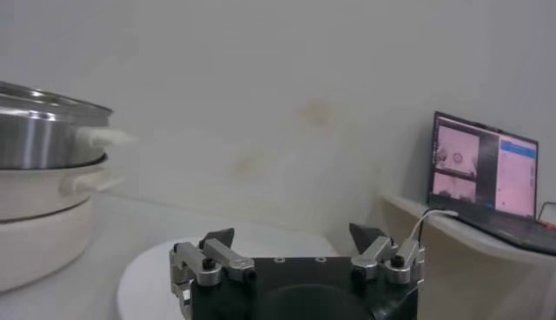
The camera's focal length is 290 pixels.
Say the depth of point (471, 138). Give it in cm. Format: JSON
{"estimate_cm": 77.9}
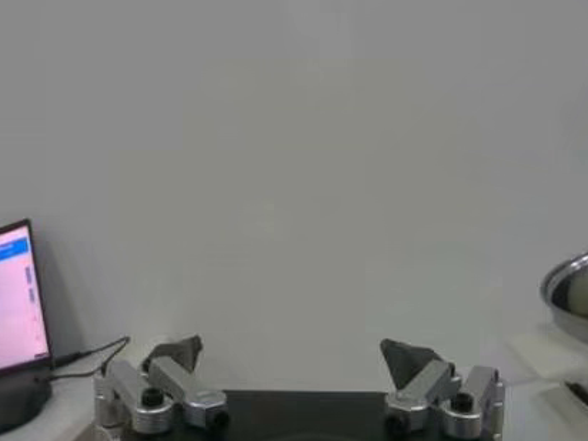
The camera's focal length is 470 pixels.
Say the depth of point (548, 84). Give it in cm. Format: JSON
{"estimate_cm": 64.0}
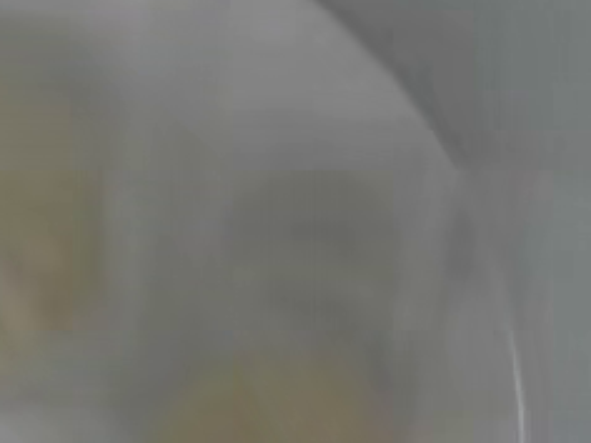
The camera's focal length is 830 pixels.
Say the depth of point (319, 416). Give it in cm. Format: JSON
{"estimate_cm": 24.1}
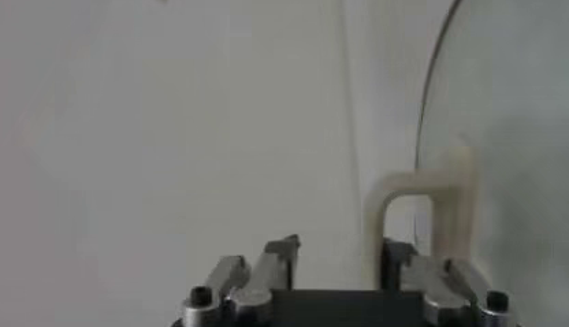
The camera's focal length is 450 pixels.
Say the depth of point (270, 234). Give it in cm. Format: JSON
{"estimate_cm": 60.1}
